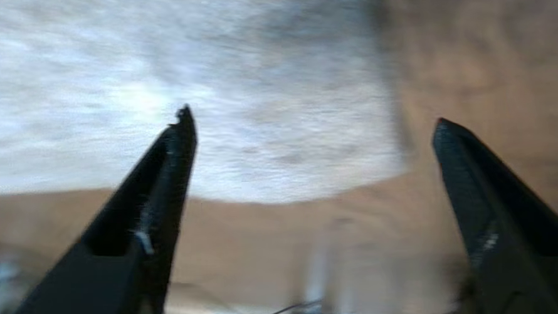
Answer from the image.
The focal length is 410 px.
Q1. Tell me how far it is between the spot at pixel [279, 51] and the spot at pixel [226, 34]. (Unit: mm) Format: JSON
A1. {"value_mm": 25}

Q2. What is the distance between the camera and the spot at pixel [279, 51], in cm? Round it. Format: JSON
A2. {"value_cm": 18}

